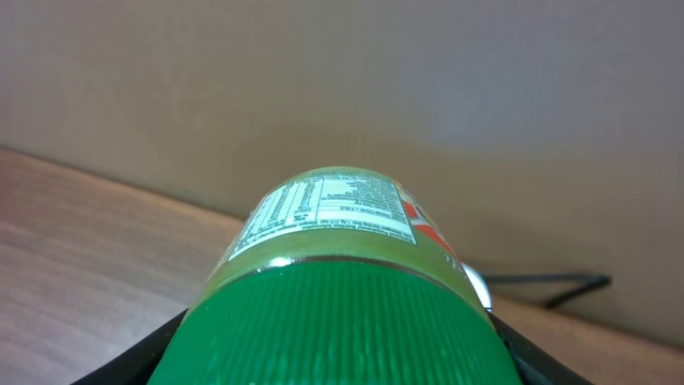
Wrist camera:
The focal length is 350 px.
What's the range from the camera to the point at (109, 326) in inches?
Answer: 11.3
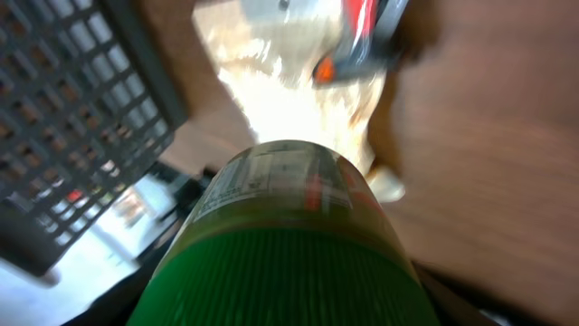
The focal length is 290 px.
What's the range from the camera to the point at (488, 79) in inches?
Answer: 7.1
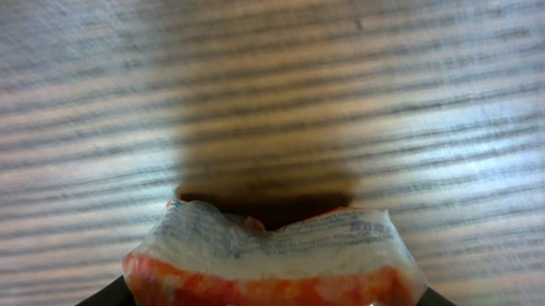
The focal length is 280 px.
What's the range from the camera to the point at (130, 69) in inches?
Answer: 2.6
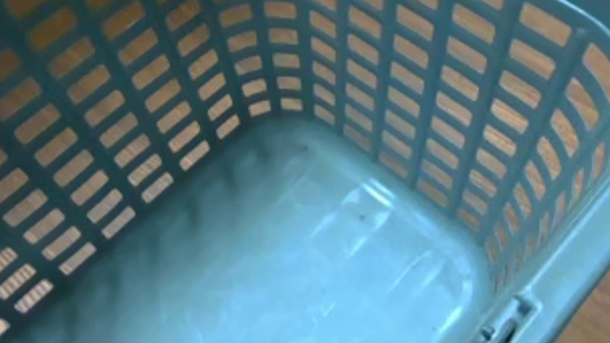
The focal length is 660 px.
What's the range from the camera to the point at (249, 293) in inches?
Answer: 18.2
